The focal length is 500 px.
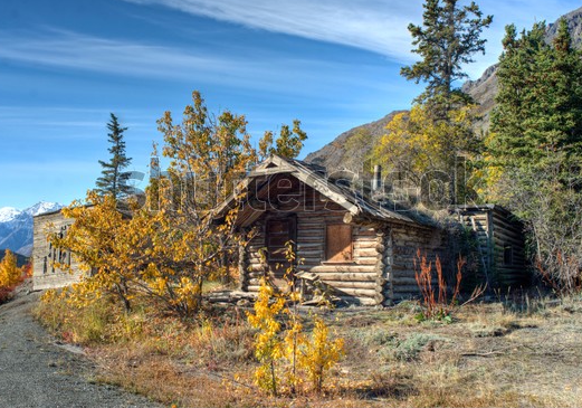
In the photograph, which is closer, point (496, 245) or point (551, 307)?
point (551, 307)

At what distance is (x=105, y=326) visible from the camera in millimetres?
13934

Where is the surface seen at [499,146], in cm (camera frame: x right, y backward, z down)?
(1032, -2457, -281)

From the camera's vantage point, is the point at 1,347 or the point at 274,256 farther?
the point at 274,256

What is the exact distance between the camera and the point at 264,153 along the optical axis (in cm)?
2821

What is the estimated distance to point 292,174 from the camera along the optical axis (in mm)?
17067

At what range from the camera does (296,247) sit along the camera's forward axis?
60.3 feet

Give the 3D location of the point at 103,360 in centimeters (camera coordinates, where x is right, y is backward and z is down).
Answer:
(-405, -1100, 337)

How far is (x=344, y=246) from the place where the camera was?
56.9ft

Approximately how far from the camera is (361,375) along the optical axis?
8848mm

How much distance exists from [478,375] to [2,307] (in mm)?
22478

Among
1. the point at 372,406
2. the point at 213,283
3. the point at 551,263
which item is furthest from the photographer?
the point at 213,283

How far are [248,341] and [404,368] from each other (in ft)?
12.3

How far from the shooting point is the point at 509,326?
470 inches

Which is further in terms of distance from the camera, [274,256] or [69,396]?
[274,256]

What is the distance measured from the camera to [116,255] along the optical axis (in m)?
13.9

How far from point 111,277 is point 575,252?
16.0 metres

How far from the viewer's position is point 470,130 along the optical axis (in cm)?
3872

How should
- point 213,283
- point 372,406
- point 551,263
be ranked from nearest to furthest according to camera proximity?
1. point 372,406
2. point 551,263
3. point 213,283

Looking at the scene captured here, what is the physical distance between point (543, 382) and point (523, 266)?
1834cm

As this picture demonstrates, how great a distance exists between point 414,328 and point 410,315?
148 centimetres

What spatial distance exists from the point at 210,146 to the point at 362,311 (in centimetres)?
1357

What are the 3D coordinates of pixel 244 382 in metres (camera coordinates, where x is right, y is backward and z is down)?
(-0.79, -8.51, 3.00)
